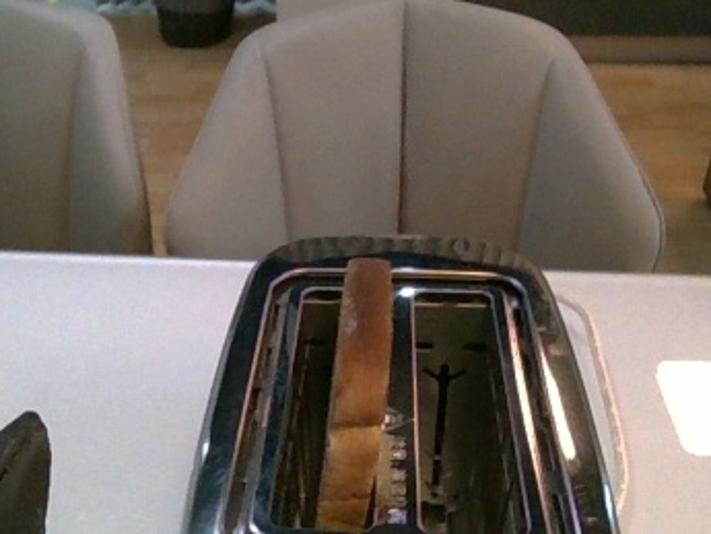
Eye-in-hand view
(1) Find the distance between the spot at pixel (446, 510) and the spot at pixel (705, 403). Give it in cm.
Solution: Roughly 28 centimetres
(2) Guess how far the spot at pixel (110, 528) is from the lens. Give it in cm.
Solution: Roughly 51 centimetres
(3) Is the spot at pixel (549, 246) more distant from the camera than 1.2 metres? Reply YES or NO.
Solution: NO
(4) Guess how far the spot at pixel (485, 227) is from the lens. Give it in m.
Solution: Roughly 0.91 metres
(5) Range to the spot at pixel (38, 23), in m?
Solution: Roughly 0.90 metres
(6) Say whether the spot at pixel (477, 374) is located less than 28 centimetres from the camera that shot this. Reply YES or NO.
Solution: NO
